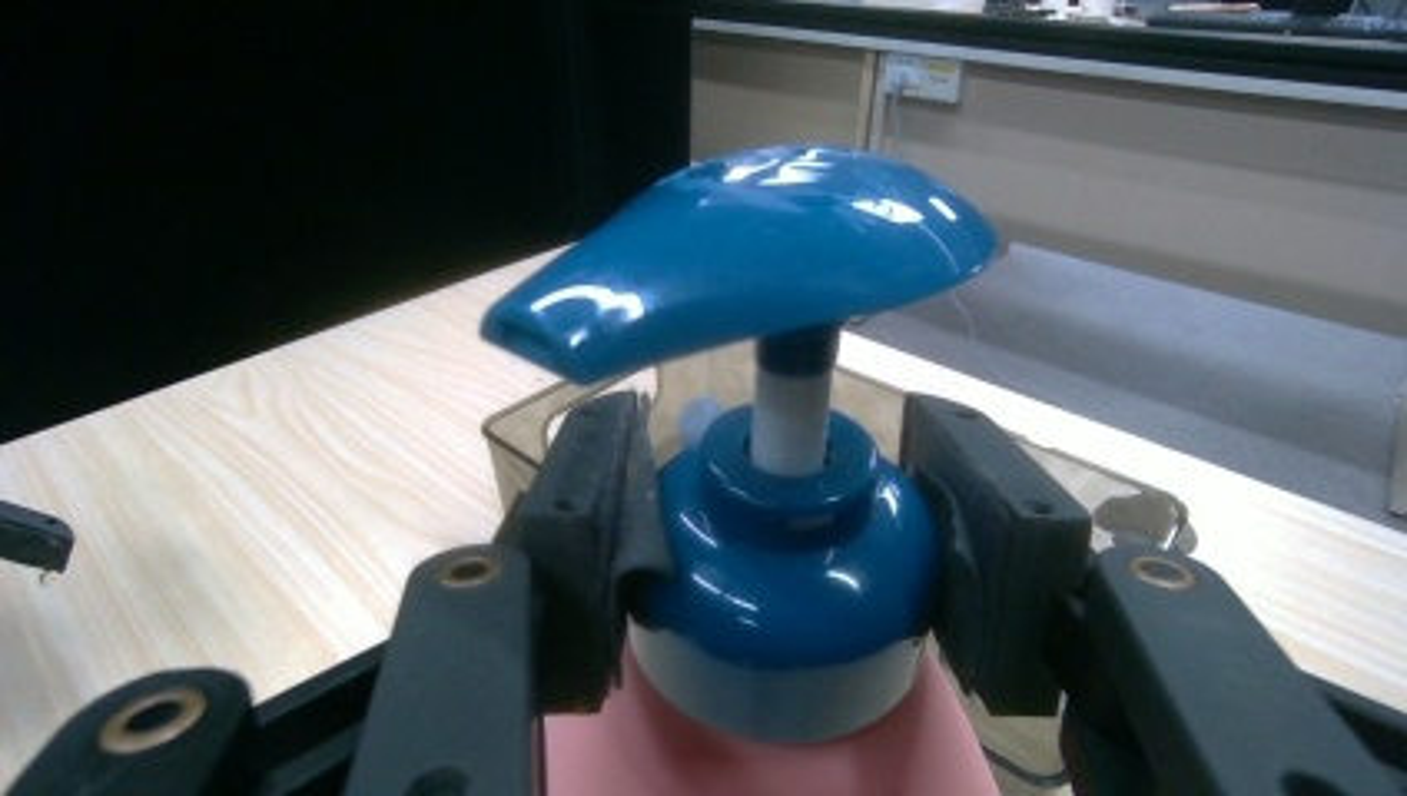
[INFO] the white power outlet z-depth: 152 cm
